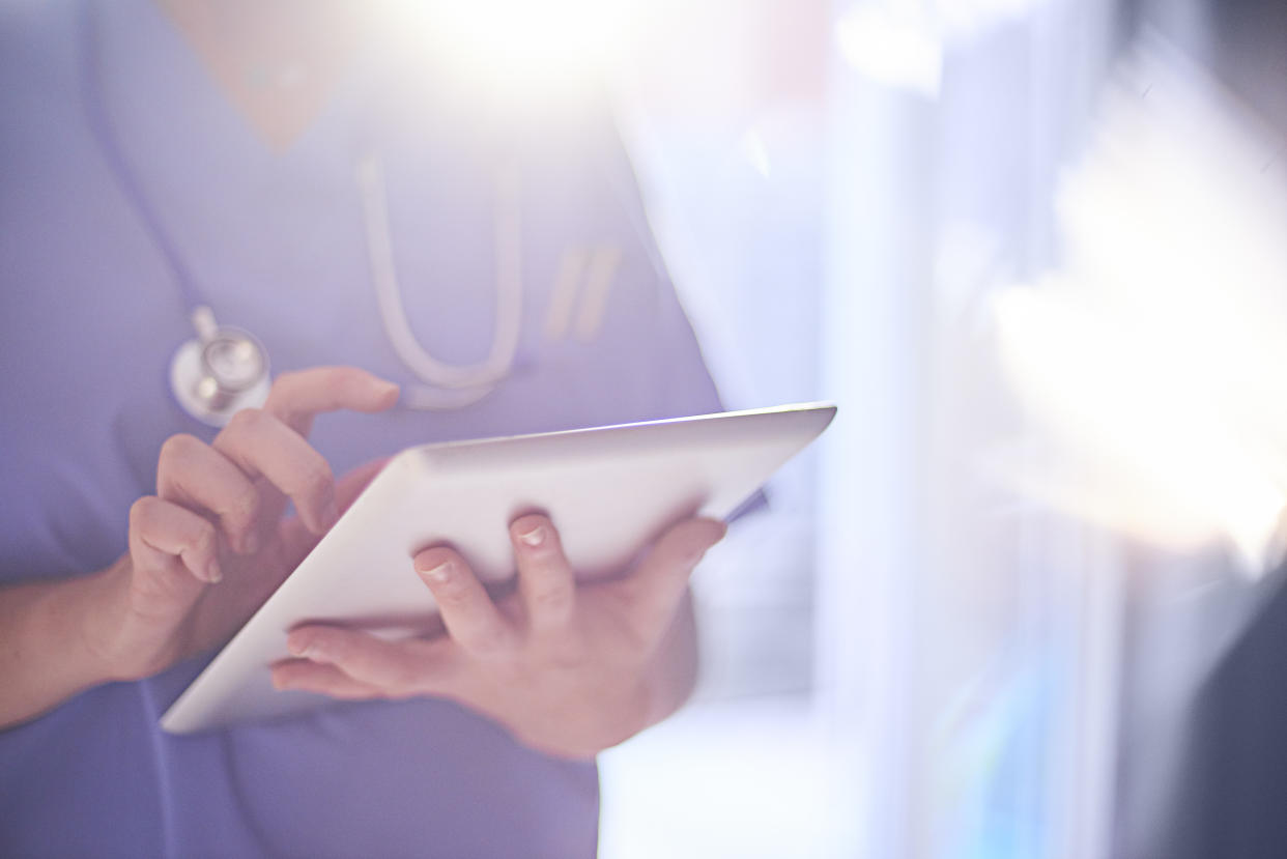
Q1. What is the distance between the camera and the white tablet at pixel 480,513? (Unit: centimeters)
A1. 33.6 cm

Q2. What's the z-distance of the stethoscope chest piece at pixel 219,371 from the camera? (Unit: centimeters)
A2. 43.8 cm

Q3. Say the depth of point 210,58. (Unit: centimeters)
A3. 46.3 cm

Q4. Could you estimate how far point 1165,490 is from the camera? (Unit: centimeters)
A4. 64.3 cm

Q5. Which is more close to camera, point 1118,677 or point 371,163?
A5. Point 371,163

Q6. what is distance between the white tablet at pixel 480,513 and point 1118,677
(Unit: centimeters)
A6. 49.3 cm

